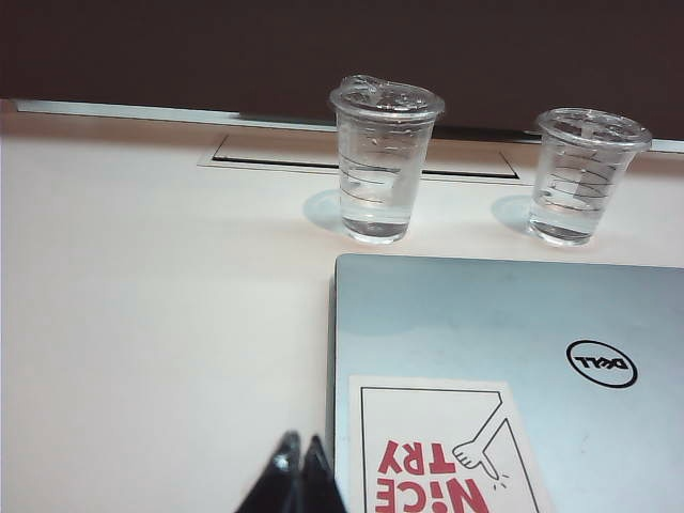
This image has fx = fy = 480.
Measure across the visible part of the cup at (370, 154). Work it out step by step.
True span ≈ 13.5 cm
Edges: (347, 231), (392, 83)
Span in the image = √((392 − 347)² + (231 − 83)²) = 155 px
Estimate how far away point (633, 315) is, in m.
0.340
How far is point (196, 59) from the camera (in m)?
0.648
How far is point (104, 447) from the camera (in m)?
0.252
